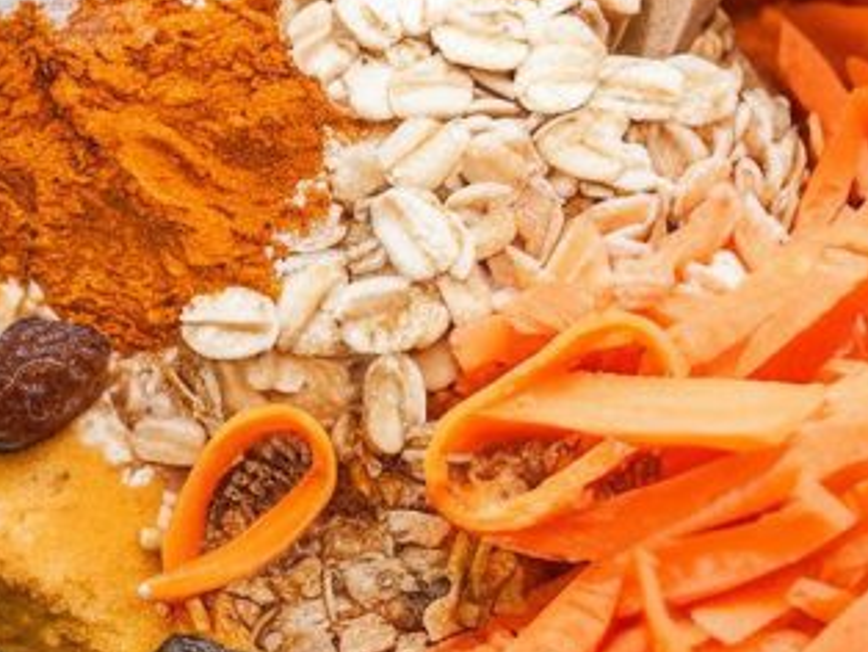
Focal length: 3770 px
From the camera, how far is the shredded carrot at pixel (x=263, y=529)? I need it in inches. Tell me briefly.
The depth is 18.2 inches.
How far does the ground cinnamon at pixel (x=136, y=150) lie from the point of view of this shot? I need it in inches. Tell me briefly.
It's about 18.3 inches away.
